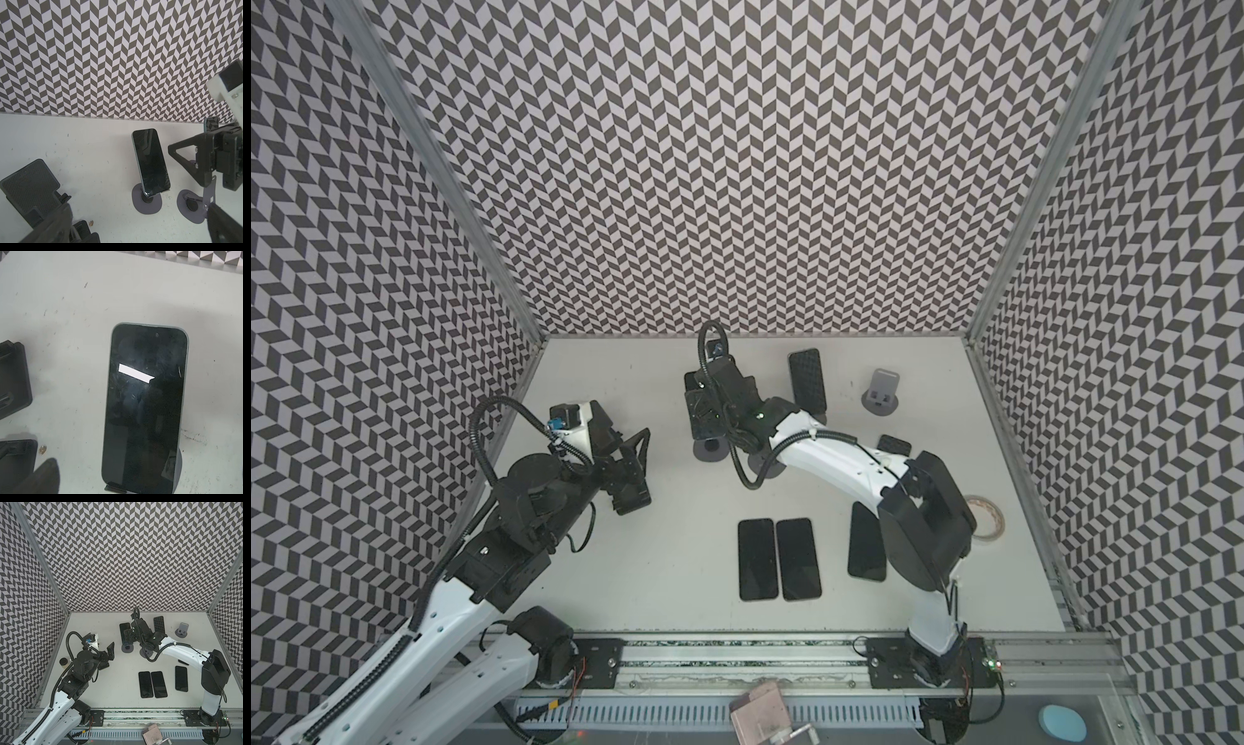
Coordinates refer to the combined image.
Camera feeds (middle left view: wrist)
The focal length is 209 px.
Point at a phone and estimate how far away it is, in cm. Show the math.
Location: (144, 410)
Opposite edges: (105, 412), (181, 417)
Size in the image = sqrt((181 - 105)^2 + (417 - 412)^2) = 76 px
Physical size: about 6.9 cm
Distance from the camera = focal length * physical size / size in the image = 209 * 6.9 / 76 = 19.0 cm
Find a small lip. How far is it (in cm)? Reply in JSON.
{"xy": [117, 489], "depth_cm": 19.6}
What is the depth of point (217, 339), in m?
0.333
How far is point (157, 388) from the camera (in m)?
0.186
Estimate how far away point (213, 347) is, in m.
0.328
